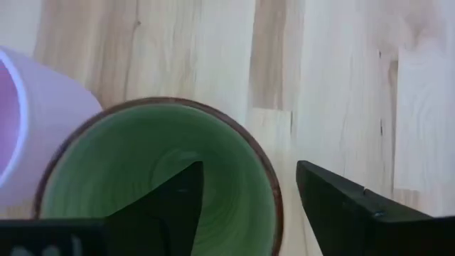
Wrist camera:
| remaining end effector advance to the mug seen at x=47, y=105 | 0.008 m |
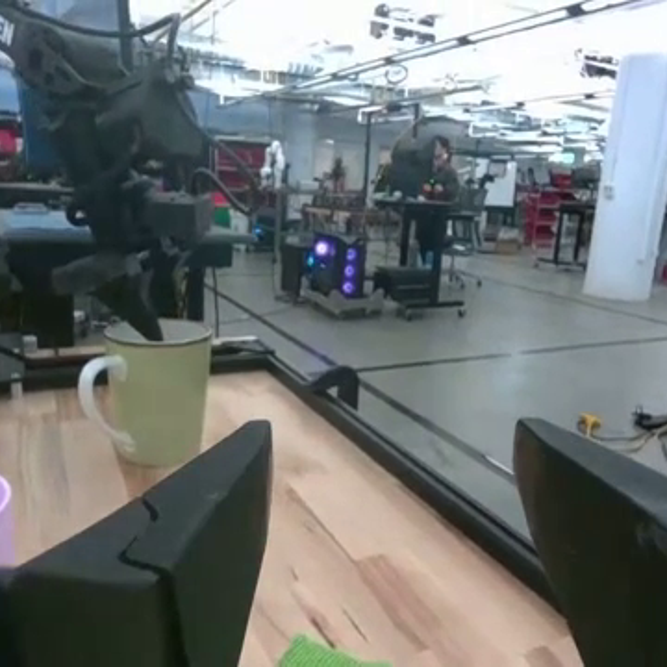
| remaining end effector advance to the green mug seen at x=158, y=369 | 0.373 m |
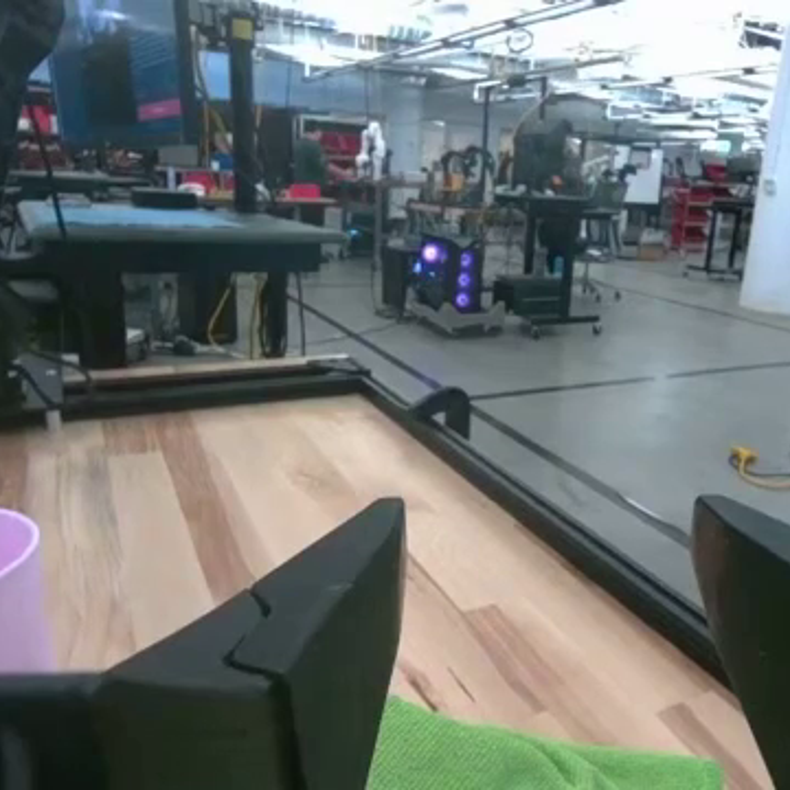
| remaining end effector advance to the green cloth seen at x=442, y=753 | 0.098 m |
